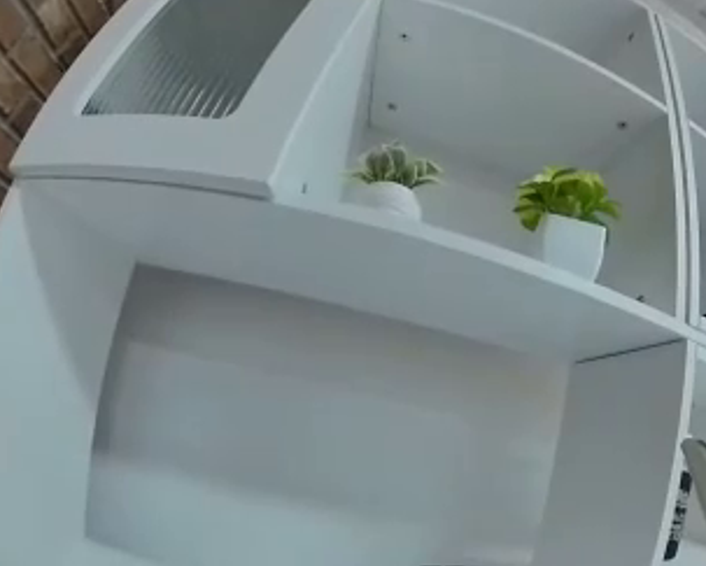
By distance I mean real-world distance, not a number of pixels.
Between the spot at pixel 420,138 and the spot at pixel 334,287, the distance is 315 millimeters.
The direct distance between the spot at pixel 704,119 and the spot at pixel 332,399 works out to 946 millimeters.
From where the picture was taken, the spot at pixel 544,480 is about 483 millimeters away.
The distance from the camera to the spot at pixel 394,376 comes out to 548 millimeters.
